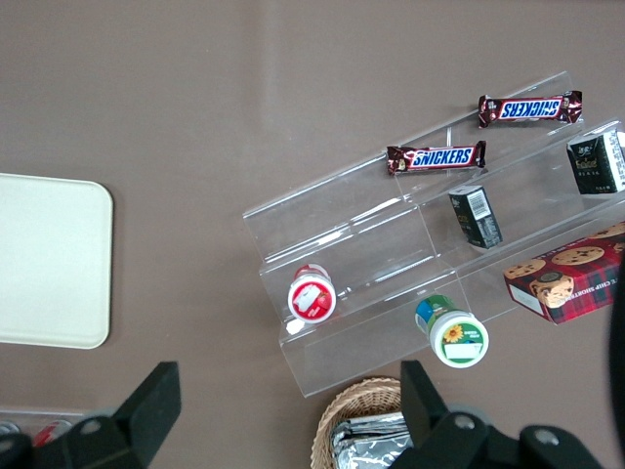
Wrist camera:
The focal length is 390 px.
The estimated depth of pixel (331, 63) from the camera is fifty-six centimetres.
From where the picture was taken, pixel (367, 80) is about fifty-six centimetres away.
Between pixel (484, 332) and pixel (331, 63), the distance is forty-two centimetres.
From pixel (283, 172) to pixel (443, 197) it is twenty-four centimetres.
The estimated depth of pixel (342, 430) from the camera is fifty-six centimetres.
Pixel (342, 430) and pixel (367, 80) are fifty-one centimetres apart.
From the camera's viewpoint, the farther of pixel (484, 332) and pixel (370, 386) is pixel (370, 386).
